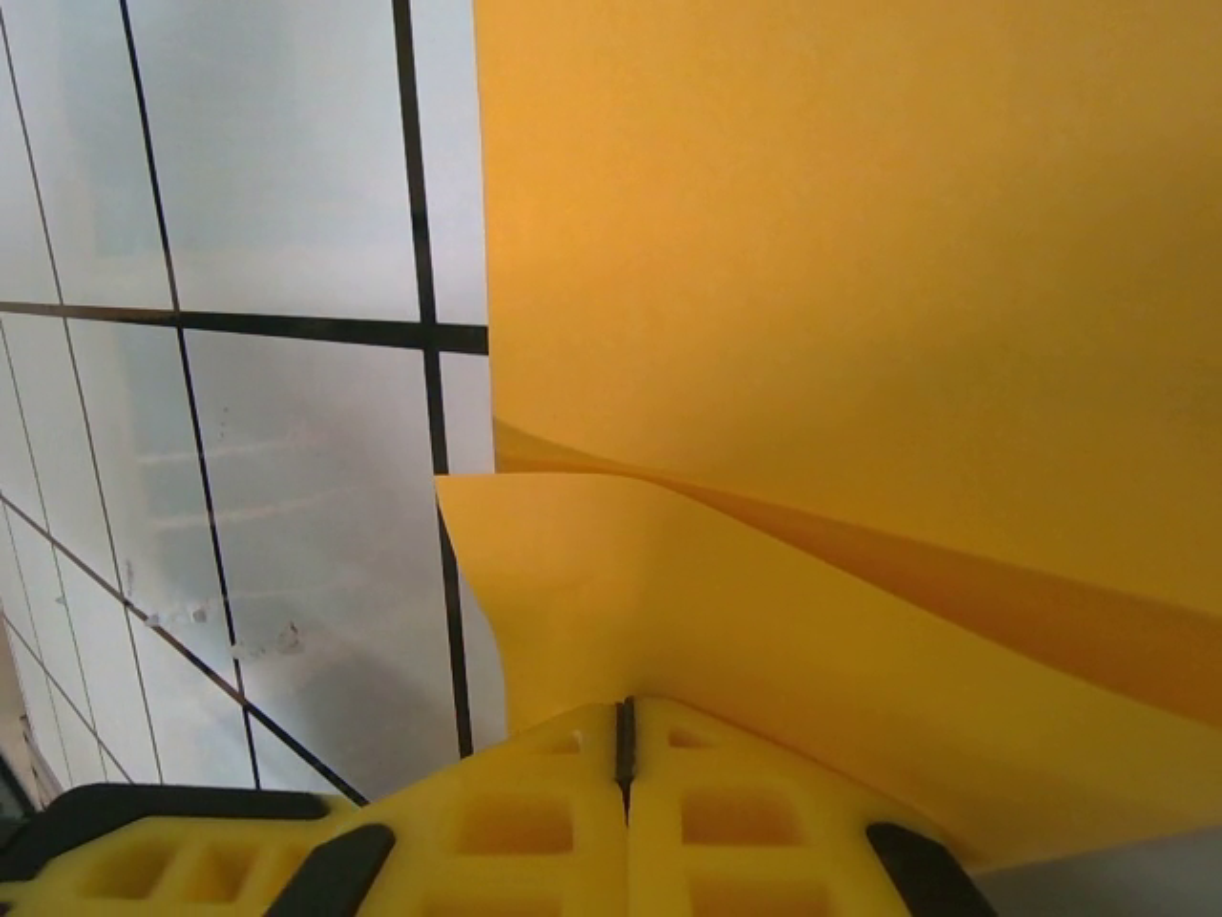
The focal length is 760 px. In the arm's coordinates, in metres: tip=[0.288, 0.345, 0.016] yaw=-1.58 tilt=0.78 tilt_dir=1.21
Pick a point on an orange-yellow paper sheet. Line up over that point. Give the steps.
Orange-yellow paper sheet: at (860, 276)
Where the gripper would land: (644, 734)
Gap right in the image ≈ 0.027 m
Gap up in the image ≈ 0.055 m
Image right, in the arm's axes = (cos(yaw), sin(yaw)) = (cos(-1.58), sin(-1.58)) = (-0.009, -1.000)
Image up, in the arm's axes = (-sin(yaw), cos(yaw)) = (1.000, -0.009)
Move = gap right × image right + gap up × image up = 0.027 × (-0.009, -1.000) + 0.055 × (1.000, -0.009) = (0.055, -0.027) m
New position = tip + move = (0.288, 0.345) + (0.055, -0.027) = (0.343, 0.318) m
Length of the move = √(0.055² + (-0.027)²) = 0.061 m
Lined up to begin with (within 0.02 m)? 0.061 ≥ 0.02, so no
